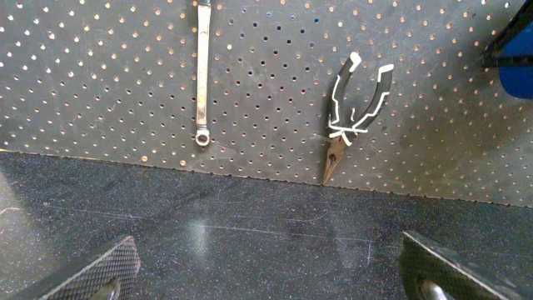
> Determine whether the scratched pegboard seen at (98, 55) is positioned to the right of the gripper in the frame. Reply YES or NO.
NO
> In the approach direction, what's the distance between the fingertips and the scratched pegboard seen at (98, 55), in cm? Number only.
24.5
